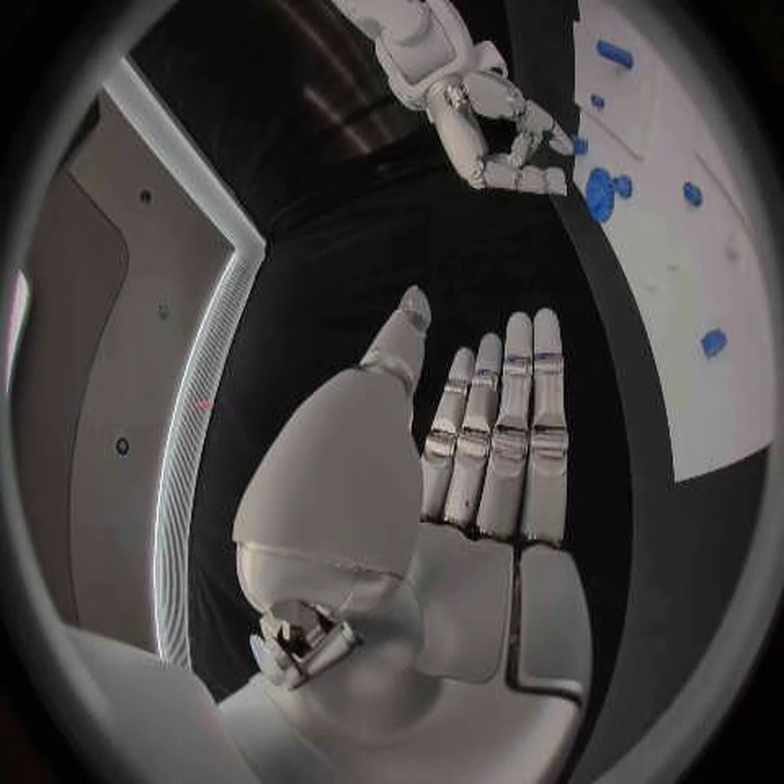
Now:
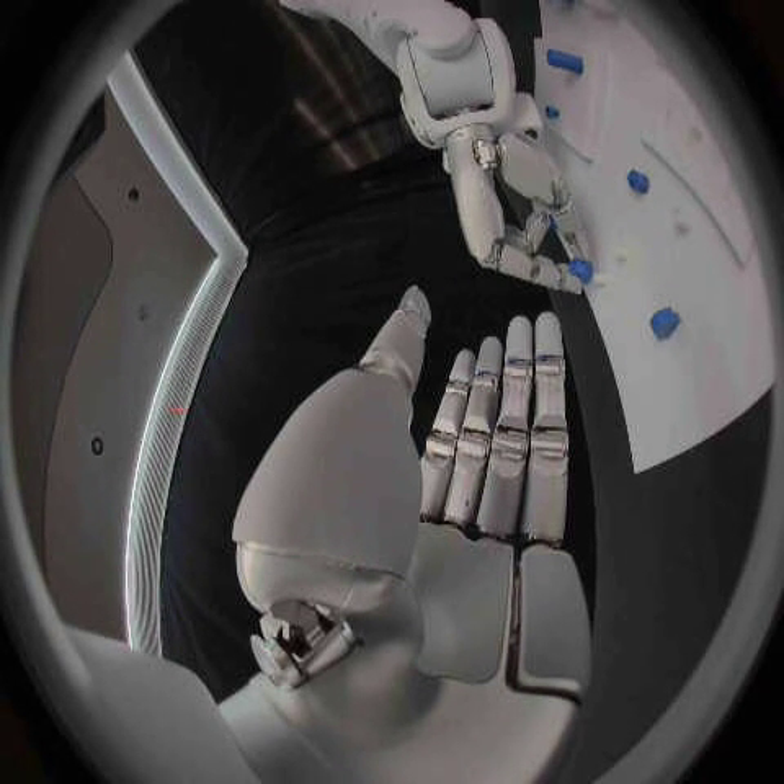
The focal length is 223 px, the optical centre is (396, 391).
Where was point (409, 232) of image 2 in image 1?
[431, 216]
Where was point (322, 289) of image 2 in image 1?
[344, 278]
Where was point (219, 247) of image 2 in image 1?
[236, 241]
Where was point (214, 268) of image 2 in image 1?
[232, 262]
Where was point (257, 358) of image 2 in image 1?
[279, 351]
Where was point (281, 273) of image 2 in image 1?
[300, 263]
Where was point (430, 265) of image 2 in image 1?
[455, 250]
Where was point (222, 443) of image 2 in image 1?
[248, 438]
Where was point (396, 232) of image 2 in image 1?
[417, 216]
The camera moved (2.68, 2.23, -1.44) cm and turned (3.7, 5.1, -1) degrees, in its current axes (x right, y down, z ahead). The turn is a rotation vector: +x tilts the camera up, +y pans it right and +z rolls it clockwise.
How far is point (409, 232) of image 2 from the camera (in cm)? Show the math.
Same point in image 1: (431, 216)
Lens distortion: too large to triangulate
Estimated depth ~ 90.3 cm
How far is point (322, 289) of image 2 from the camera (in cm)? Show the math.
Same point in image 1: (344, 278)
Lens distortion: too large to triangulate
Estimated depth ~ 93.5 cm
